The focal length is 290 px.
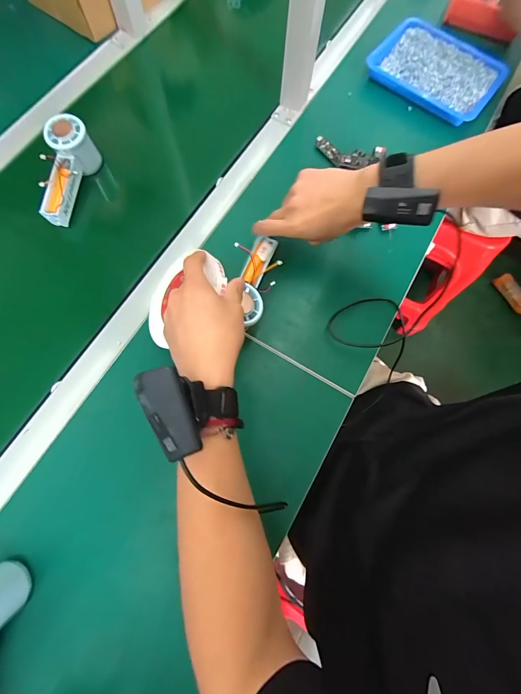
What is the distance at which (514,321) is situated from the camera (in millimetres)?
1261

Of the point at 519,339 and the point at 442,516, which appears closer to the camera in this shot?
the point at 442,516

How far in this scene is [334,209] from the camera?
353mm

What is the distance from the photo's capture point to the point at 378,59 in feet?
1.796

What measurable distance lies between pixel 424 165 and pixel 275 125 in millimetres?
319

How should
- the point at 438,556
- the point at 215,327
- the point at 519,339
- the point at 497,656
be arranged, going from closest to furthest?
the point at 497,656
the point at 438,556
the point at 215,327
the point at 519,339

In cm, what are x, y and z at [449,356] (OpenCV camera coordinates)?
(84.9, 4.4, 132.2)

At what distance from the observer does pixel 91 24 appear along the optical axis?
1.695 feet

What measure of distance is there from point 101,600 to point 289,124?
0.737 meters

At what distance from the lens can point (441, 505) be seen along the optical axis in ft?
0.769

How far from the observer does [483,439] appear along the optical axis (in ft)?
0.753

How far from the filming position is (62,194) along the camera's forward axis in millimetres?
431

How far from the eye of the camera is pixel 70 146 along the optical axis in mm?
422

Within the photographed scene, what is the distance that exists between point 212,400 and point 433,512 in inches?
7.90

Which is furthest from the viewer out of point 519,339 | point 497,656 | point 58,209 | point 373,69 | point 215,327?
point 519,339

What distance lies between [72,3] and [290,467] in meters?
0.823

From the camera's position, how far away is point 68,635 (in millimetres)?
322

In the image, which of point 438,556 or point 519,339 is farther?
point 519,339

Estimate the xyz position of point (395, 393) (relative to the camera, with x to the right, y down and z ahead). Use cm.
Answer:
(22.7, 7.9, 49.7)

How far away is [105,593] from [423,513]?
1.174 feet

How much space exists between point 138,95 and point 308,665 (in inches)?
44.65

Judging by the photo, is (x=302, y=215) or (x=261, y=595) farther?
(x=302, y=215)

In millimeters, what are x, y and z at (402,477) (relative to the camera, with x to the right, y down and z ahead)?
(150, 139, 312)
